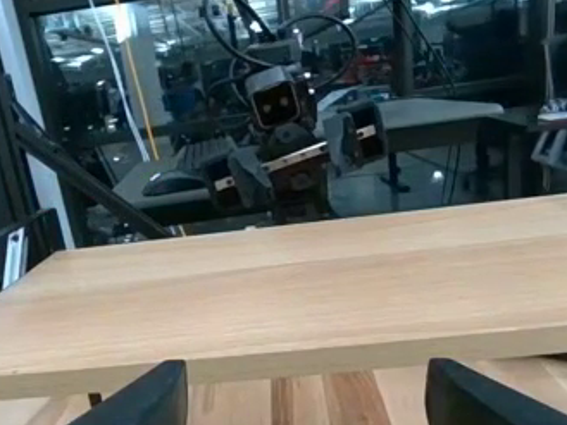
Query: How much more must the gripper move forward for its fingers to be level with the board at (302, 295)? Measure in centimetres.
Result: 15.2 centimeters
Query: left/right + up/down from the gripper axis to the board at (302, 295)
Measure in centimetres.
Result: right: 0.9 centimeters, down: 4.2 centimeters
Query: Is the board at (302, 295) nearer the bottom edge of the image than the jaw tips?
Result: no
